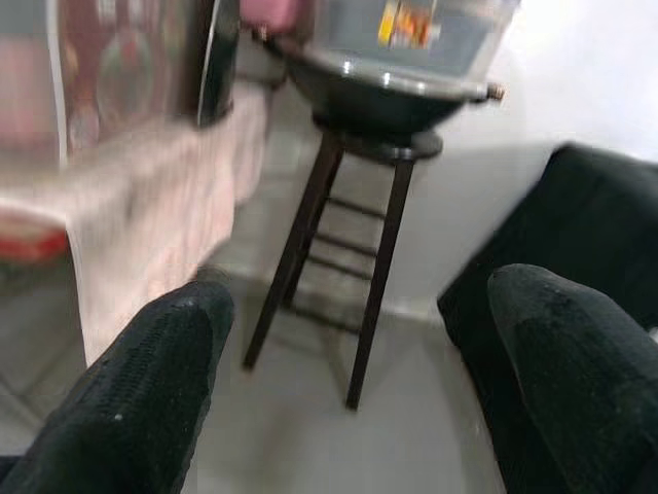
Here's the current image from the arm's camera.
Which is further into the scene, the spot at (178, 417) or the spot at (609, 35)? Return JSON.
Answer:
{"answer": "spot at (609, 35)"}
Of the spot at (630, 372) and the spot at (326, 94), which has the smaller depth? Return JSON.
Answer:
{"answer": "spot at (630, 372)"}
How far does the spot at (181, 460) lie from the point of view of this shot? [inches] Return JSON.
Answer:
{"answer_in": 2.8}
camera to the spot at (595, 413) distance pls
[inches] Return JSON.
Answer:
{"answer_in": 2.5}
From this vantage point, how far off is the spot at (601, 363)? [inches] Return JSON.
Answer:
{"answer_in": 2.6}
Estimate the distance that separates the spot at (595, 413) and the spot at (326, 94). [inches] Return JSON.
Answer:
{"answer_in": 28.9}
